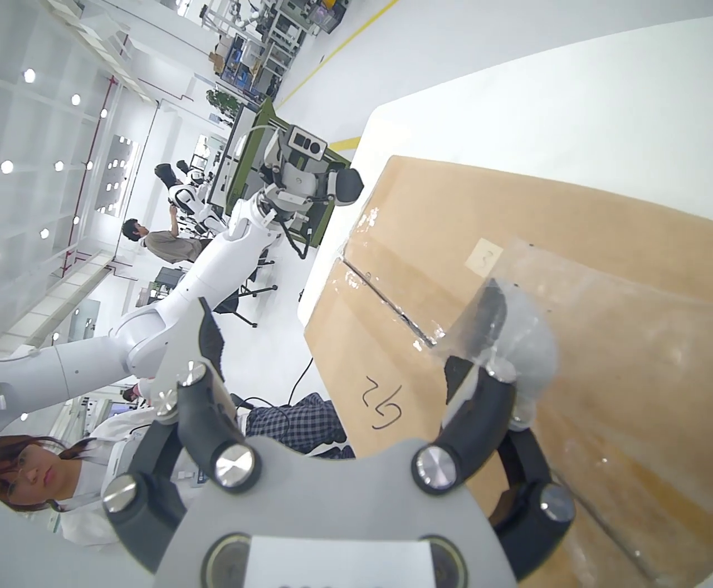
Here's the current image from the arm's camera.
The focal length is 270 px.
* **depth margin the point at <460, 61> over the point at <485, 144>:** 1.01 metres.
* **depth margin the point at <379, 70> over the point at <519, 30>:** 0.96 metres.
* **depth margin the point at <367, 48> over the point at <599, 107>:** 2.10 metres.
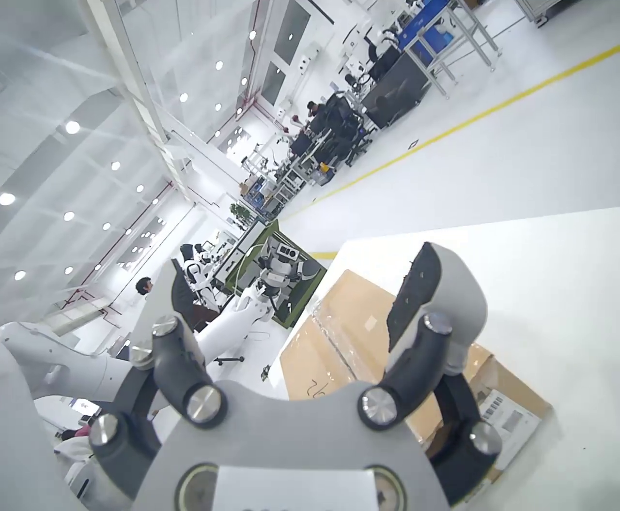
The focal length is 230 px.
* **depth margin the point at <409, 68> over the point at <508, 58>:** 0.75 metres.
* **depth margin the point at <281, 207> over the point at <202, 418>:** 5.83 metres.
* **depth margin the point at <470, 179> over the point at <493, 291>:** 1.16 metres.
